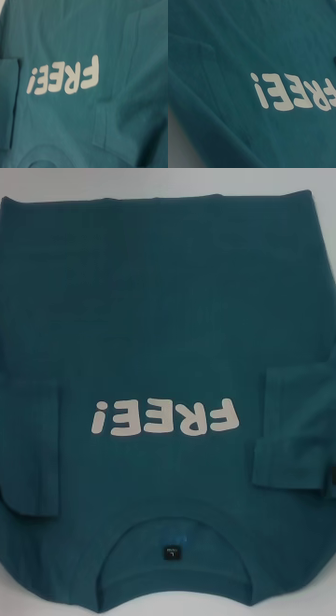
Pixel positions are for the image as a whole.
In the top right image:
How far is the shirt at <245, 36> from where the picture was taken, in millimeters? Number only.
389
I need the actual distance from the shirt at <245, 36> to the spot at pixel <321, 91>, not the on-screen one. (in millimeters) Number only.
139
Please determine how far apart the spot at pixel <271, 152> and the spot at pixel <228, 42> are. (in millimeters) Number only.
145
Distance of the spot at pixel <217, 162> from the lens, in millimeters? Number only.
244
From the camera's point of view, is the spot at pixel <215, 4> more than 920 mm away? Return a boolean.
False
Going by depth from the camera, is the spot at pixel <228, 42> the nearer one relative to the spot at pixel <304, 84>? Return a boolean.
True
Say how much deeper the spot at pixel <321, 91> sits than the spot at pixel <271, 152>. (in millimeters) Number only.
131
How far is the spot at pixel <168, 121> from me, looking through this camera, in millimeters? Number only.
255
